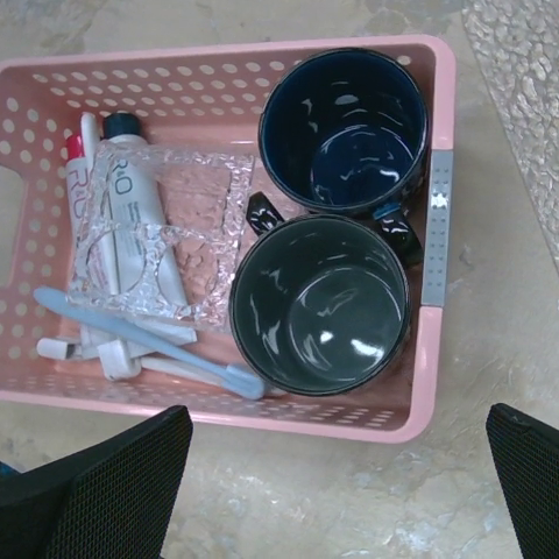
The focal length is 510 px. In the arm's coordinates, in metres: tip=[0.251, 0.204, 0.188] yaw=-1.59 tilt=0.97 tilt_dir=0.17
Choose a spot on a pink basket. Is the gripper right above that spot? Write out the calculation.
Pink basket: at (195, 90)
Where the gripper would land: (413, 402)
Offset right in the image ≈ -0.125 m
Offset up in the image ≈ 0.196 m
Image right, in the arm's axes = (cos(yaw), sin(yaw)) = (cos(-1.59), sin(-1.59)) = (-0.019, -1.000)
Image up, in the arm's axes = (-sin(yaw), cos(yaw)) = (1.000, -0.019)
Move = offset right * image right + offset up * image up = -0.125 * (-0.019, -1.000) + 0.196 * (1.000, -0.019) = (0.198, 0.121) m
New position = tip + move = (0.251, 0.204) + (0.198, 0.121) = (0.449, 0.325) m
Distance to move = sqrt(0.198^2 + 0.121^2) = 0.232 m
Lined up (within 0.02 m)? 0.232 >= 0.02, so no
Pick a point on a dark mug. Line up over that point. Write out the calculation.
Dark mug: at (346, 121)
Where the gripper would land: (413, 402)
Offset right in the image ≈ -0.027 m
Offset up in the image ≈ 0.164 m
Image right, in the arm's axes = (cos(yaw), sin(yaw)) = (cos(-1.59), sin(-1.59)) = (-0.019, -1.000)
Image up, in the arm's axes = (-sin(yaw), cos(yaw)) = (1.000, -0.019)
Move = offset right * image right + offset up * image up = -0.027 * (-0.019, -1.000) + 0.164 * (1.000, -0.019) = (0.165, 0.024) m
New position = tip + move = (0.251, 0.204) + (0.165, 0.024) = (0.416, 0.228) m
Distance to move = sqrt(0.165^2 + 0.024^2) = 0.167 m
Already lined up (within 0.02 m)? 0.167 >= 0.02, so no
